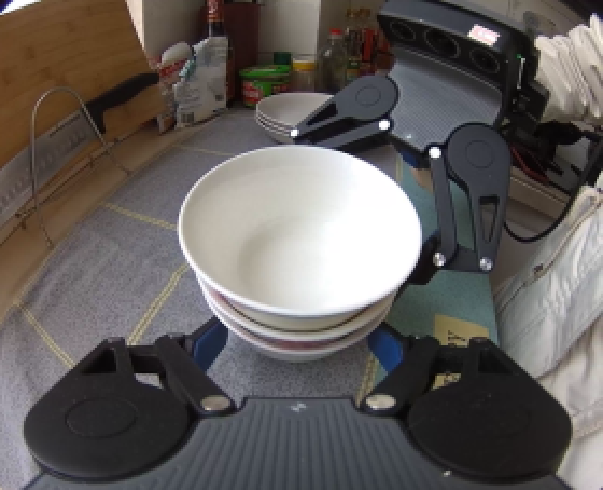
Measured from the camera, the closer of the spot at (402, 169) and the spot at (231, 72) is the spot at (402, 169).
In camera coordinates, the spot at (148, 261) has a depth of 20.9 cm.
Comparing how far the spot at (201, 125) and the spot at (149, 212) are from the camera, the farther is the spot at (201, 125).
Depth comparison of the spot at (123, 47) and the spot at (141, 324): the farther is the spot at (123, 47).
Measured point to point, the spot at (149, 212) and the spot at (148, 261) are 7.2 cm apart.
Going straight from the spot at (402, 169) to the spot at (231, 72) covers 36.7 cm.
